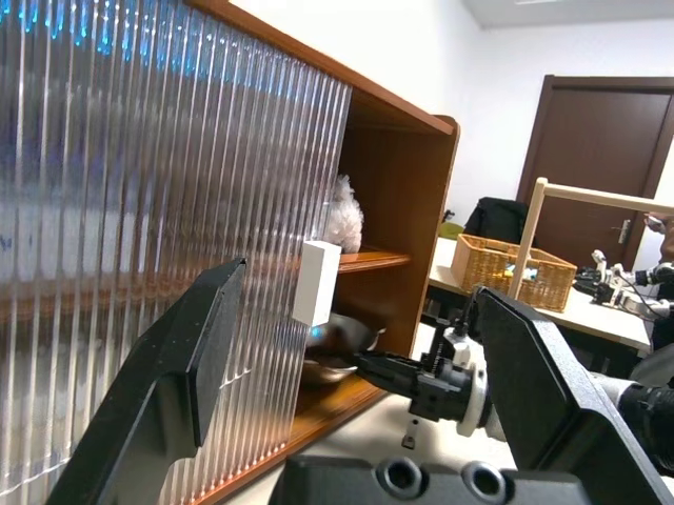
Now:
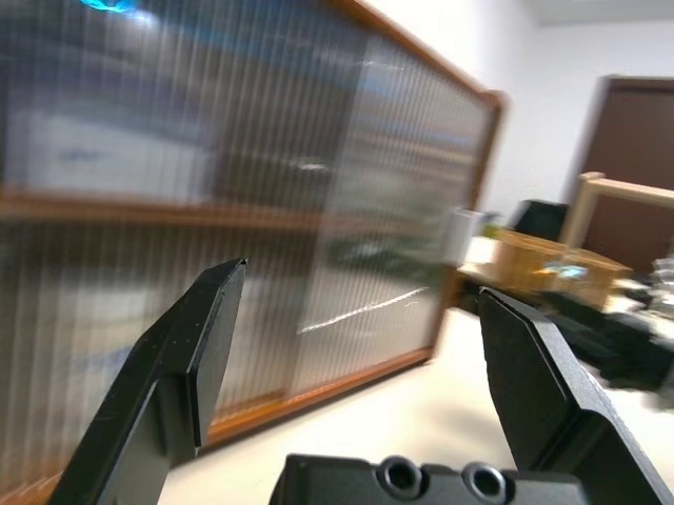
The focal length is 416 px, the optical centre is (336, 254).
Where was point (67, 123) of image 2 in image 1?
out of view
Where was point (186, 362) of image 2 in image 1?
on the gripper
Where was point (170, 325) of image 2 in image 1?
on the gripper
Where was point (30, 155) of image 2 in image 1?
out of view
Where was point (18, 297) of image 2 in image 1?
out of view
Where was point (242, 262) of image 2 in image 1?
on the gripper
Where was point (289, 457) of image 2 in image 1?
on the gripper
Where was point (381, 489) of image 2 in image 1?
on the gripper
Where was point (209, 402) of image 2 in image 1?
on the gripper
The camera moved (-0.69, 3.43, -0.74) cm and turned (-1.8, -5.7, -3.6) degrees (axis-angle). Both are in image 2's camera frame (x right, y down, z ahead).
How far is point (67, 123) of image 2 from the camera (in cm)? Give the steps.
Same point in image 1: out of view, so can't triangulate
Depth ≈ 17.7 cm
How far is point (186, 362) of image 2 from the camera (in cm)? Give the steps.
Same point in image 1: it moves with the camera, so can't triangulate
Depth ≈ 6.8 cm
